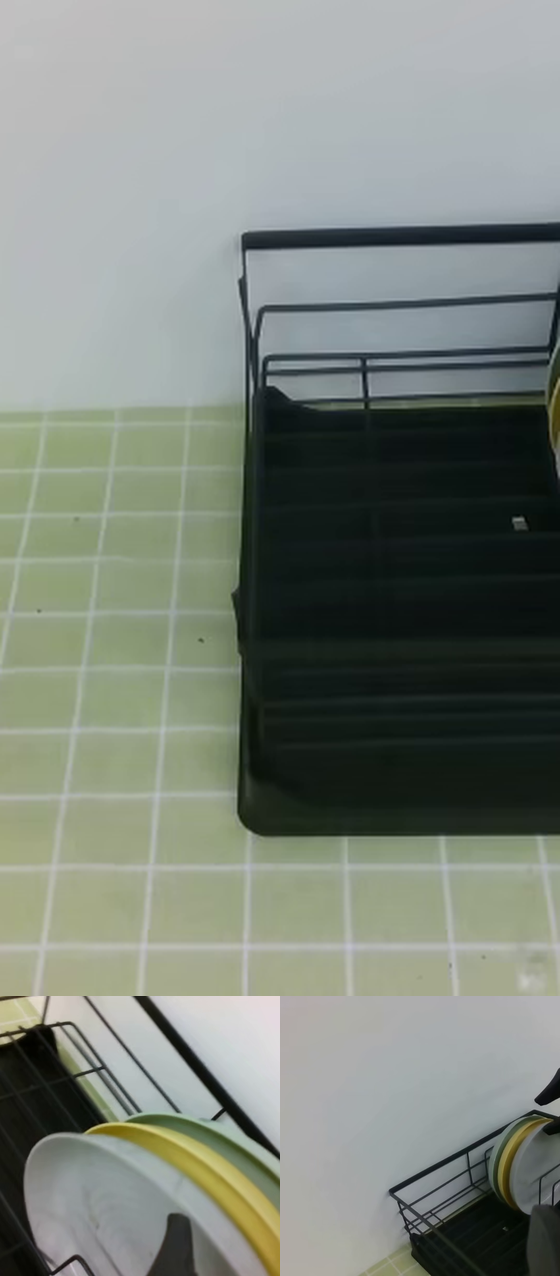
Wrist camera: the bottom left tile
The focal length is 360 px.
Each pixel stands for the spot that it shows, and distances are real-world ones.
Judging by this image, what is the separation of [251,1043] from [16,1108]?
0.221 meters

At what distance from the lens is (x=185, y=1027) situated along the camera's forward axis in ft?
0.897

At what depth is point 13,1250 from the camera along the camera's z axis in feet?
0.893

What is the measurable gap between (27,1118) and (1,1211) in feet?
0.312

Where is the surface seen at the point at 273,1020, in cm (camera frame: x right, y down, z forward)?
(8.0, -6.9, 21.9)

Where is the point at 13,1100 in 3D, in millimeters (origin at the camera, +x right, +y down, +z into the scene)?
(-122, -34, 347)

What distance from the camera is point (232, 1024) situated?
240 millimetres

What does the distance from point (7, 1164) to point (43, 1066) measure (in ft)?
0.412

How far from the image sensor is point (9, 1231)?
11.16 inches

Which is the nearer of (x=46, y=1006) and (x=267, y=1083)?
(x=267, y=1083)

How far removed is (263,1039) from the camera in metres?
0.227

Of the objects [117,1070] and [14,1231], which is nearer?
[14,1231]

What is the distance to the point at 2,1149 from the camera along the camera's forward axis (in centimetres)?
31.7

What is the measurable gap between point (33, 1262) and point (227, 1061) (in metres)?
0.209

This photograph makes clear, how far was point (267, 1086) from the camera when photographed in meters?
0.237

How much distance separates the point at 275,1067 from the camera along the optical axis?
0.228 m

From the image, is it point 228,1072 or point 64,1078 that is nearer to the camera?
point 228,1072

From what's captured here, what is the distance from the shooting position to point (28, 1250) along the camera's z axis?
279 mm

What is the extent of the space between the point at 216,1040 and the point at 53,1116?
0.179 metres

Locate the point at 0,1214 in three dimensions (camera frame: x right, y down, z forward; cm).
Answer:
(-11.2, 6.3, 28.7)

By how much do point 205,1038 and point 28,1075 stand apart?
0.196 metres
